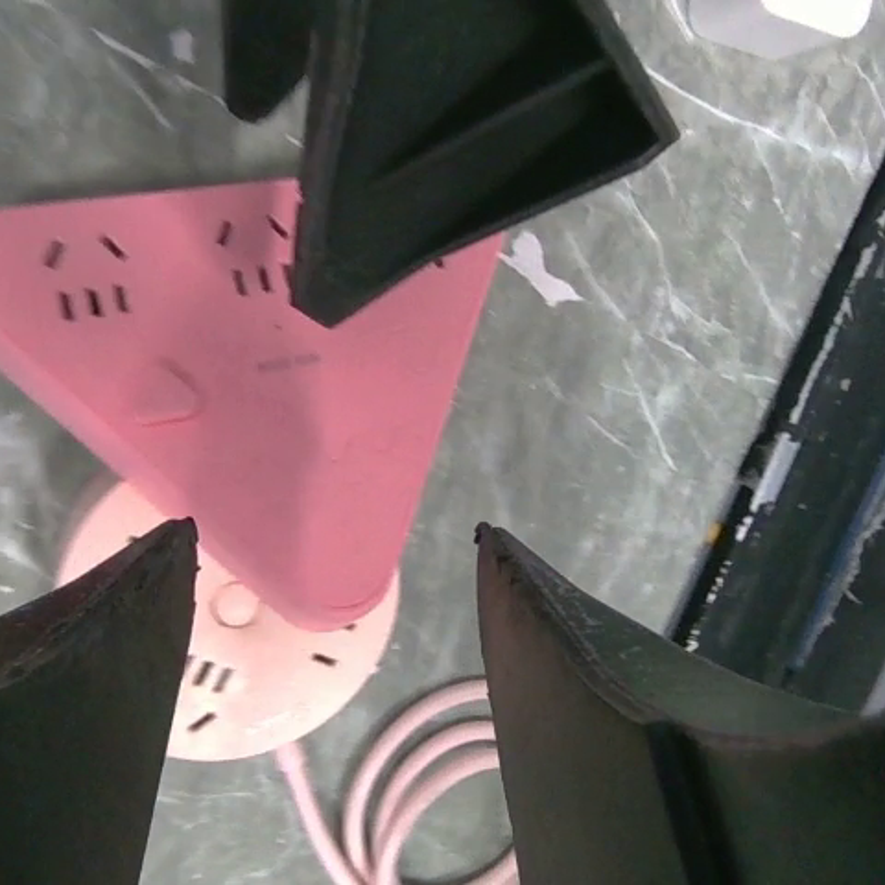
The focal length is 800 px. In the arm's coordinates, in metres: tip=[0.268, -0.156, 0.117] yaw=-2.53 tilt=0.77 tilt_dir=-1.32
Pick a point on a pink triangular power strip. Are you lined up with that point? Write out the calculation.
Pink triangular power strip: at (262, 415)
Going straight down, the gripper lands at: (282, 489)
Gap right in the picture ~ -0.003 m
Gap up in the picture ~ 0.017 m
Picture right, in the arm's axes = (cos(yaw), sin(yaw)) = (cos(-2.53), sin(-2.53)) = (-0.819, -0.574)
Picture up, in the arm's axes = (-sin(yaw), cos(yaw)) = (0.574, -0.819)
Move = gap right * picture right + gap up * picture up = -0.003 * (-0.819, -0.574) + 0.017 * (0.574, -0.819) = (0.012, -0.012) m
New position = tip + move = (0.268, -0.156) + (0.012, -0.012) = (0.280, -0.168) m
Length of the move = sqrt(0.012**2 + (-0.012)**2) = 0.017 m
Lined up (within 0.02 m)? 0.017 < 0.02, so yes
